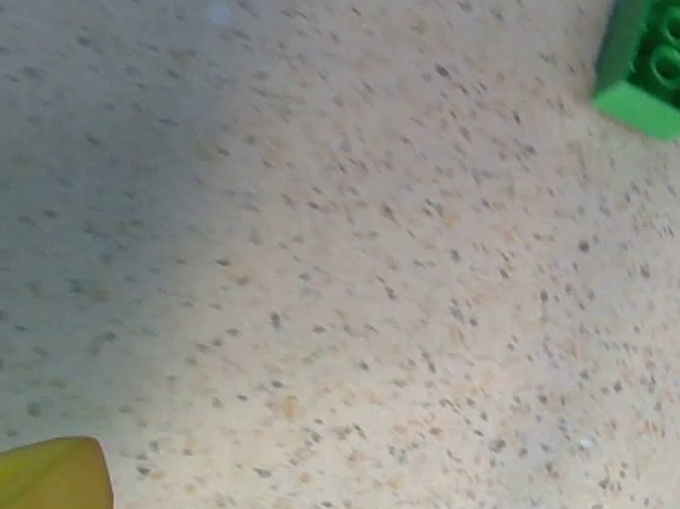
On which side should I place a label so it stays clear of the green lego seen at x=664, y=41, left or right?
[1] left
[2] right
1
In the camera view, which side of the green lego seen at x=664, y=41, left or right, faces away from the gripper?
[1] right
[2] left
1
